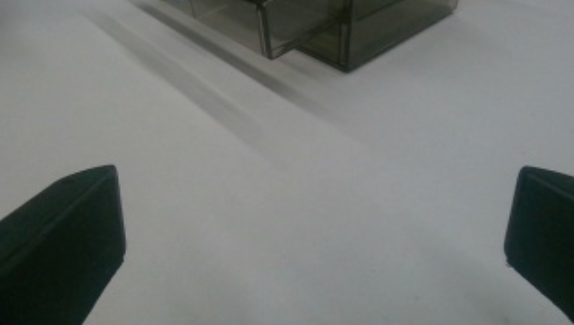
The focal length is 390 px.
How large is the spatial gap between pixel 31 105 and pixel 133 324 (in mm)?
183

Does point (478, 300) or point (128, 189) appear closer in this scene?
point (478, 300)

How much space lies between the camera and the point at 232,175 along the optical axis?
0.647ft

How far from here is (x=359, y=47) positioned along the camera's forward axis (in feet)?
0.829

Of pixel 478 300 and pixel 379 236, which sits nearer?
pixel 478 300

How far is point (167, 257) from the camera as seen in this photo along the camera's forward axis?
163 mm

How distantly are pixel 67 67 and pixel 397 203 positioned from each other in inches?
10.07

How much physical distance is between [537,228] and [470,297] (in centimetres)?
7.7

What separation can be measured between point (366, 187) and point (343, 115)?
56 millimetres

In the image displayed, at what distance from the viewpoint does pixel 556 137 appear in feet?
0.690

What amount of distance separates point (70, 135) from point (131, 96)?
4.7 centimetres

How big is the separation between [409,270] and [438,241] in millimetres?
20

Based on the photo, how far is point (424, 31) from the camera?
0.979ft

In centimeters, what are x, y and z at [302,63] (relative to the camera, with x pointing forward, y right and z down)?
(27.2, 1.0, -6.9)

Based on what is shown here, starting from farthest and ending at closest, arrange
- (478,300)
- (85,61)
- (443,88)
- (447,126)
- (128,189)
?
(85,61)
(443,88)
(447,126)
(128,189)
(478,300)

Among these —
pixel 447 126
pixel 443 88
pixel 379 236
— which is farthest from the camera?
pixel 443 88

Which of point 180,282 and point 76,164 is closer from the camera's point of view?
point 180,282

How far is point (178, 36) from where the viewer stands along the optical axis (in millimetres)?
313

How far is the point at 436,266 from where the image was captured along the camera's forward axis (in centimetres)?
15.8

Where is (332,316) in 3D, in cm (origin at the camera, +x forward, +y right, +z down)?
(14.4, 1.6, 5.6)

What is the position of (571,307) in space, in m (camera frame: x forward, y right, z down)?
(0.078, 0.055, 0.028)

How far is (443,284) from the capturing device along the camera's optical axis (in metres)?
0.152

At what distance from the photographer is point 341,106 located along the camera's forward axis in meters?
0.235
